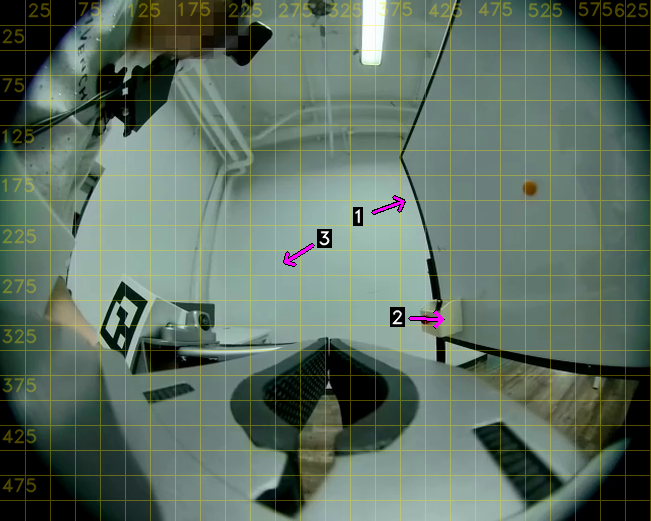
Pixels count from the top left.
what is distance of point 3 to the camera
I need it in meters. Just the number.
1.83
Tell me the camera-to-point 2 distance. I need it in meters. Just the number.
0.41
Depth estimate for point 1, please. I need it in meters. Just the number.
1.88
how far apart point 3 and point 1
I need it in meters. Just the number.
1.74
